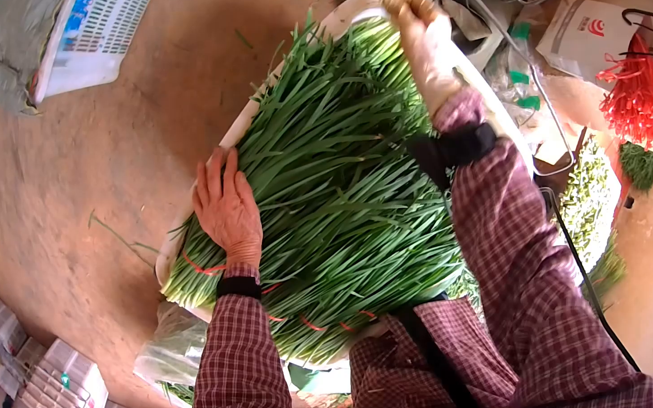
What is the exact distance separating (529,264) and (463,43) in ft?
1.97

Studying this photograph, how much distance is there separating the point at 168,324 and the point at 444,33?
1012mm

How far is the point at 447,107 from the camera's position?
0.775 feet

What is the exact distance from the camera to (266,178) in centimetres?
36.9

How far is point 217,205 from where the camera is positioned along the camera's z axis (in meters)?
0.35

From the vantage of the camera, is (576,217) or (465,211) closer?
(465,211)

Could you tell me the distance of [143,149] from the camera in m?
0.70

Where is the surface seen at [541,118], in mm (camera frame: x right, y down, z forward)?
(670, -262, 632)

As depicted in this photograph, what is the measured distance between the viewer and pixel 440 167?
0.28 metres

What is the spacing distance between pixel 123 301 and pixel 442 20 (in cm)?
142.3

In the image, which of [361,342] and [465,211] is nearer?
[465,211]

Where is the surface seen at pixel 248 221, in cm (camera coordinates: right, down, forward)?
(-10.6, 2.4, 36.4)

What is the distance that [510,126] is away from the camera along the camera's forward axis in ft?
1.27

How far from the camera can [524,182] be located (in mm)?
231

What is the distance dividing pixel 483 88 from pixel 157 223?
38.04 inches

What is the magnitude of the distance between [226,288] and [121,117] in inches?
28.00

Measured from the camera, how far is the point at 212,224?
1.191 feet

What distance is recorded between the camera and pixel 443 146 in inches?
10.66

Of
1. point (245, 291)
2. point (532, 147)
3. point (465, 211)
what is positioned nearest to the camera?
point (465, 211)

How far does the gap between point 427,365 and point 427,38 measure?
0.48 metres

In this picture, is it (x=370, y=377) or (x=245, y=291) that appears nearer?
(x=245, y=291)

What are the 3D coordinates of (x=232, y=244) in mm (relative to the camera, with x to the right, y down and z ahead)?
(-134, 58, 373)

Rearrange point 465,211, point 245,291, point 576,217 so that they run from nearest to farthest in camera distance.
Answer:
point 465,211 < point 245,291 < point 576,217
